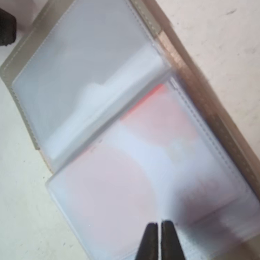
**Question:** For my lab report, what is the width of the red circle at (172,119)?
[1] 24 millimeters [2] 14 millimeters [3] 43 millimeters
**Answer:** 1

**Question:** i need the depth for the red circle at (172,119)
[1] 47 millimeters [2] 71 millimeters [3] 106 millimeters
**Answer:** 3

